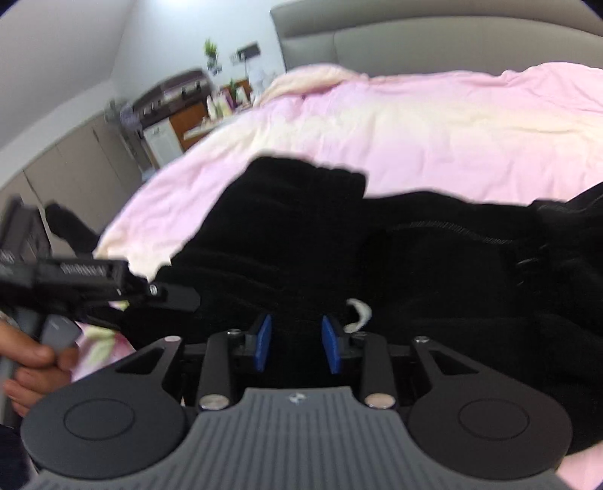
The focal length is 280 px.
nearer item, the point at x=138, y=245 vs the cluttered side table: the point at x=138, y=245
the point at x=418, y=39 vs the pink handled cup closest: pink handled cup not found
